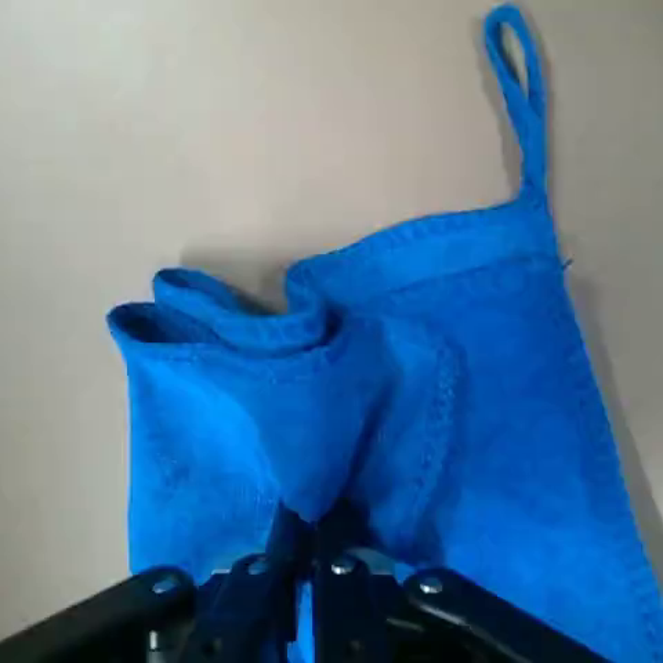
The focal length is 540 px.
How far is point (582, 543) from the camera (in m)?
0.14
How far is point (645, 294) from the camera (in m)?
0.13
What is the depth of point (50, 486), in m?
0.19
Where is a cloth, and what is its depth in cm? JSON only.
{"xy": [420, 387], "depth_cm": 15.1}
